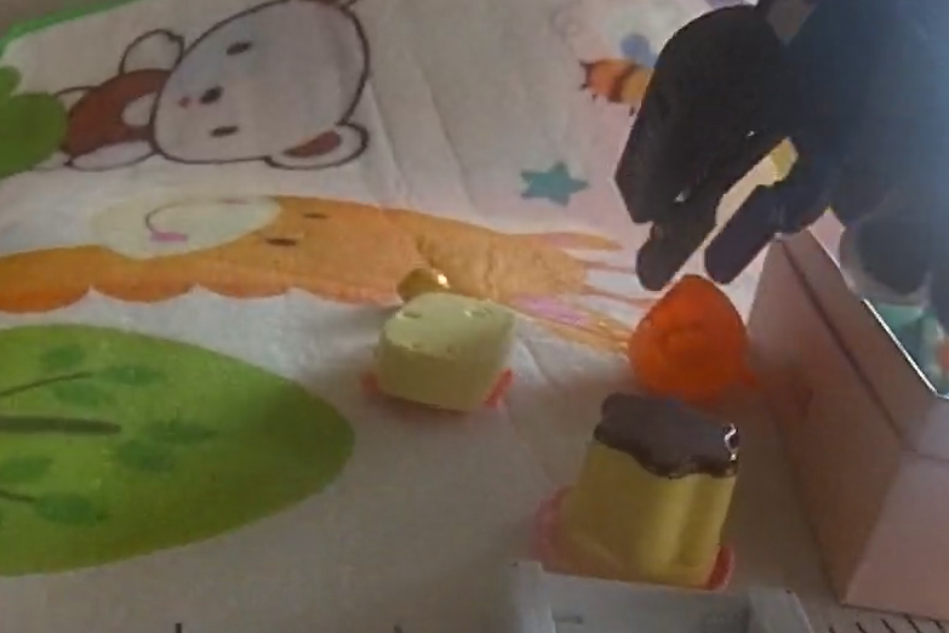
1. If you flipped this picture across its horizontal axis, on which side of the pale yellow toy near [446, 348] would the orange toy near [689, 343] be: right or left?
right
2. Moving the center of a region of interest from the orange toy near [689, 343] over to the pale yellow toy near [446, 348], is the horizontal move to the left or right?
left
3. To grab the pink cardboard box near [938, 507], should the gripper move toward the right or left side of the image?
right
4. To centre the pink cardboard box near [938, 507] in view, should the wrist camera pan right or left?
right
